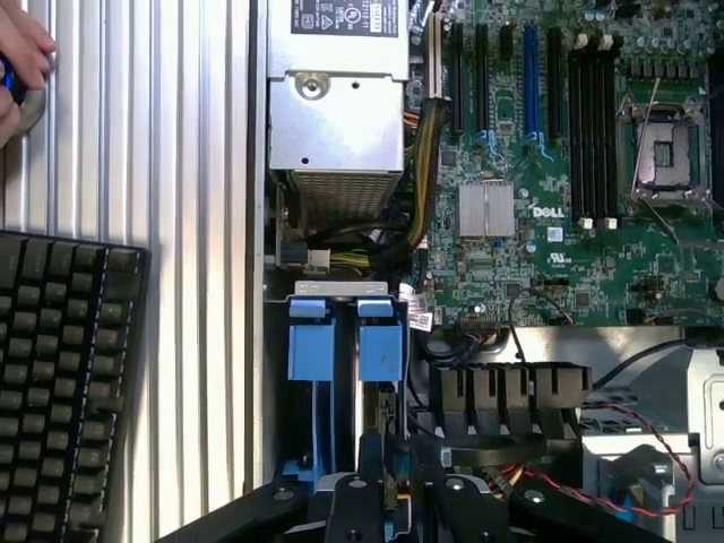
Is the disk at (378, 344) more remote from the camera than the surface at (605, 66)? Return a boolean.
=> false
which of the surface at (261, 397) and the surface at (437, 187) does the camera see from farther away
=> I'd go with the surface at (437, 187).
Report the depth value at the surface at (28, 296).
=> Somewhere near 31.6 centimetres.
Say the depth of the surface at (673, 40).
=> Looks like 37.0 centimetres.
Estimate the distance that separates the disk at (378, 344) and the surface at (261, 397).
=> Looks like 5.8 centimetres.
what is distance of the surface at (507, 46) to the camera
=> I'd estimate 35.7 centimetres.
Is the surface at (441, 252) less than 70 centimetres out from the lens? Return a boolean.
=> true
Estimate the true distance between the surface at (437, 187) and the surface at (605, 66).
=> 17.5 centimetres or so.
